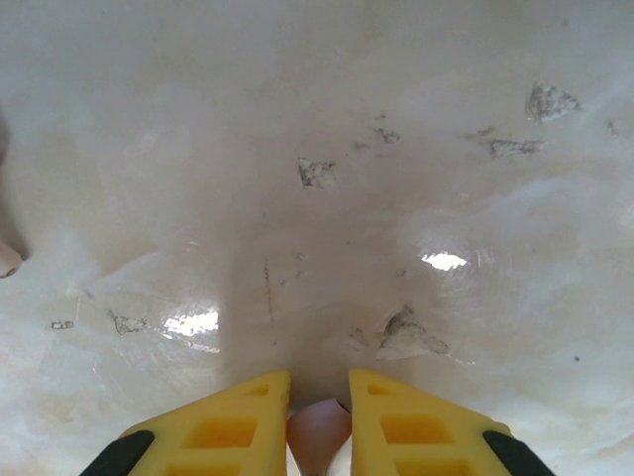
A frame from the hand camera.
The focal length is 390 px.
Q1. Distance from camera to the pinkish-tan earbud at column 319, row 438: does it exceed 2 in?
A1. Yes.

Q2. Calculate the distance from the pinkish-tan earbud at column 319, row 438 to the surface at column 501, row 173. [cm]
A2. 7.0 cm.

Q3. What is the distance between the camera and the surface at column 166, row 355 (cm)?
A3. 9.1 cm.

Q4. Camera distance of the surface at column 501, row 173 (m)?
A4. 0.078 m.

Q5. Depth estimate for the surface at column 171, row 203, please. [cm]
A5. 8.1 cm.

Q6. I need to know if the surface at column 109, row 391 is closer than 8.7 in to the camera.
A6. Yes.

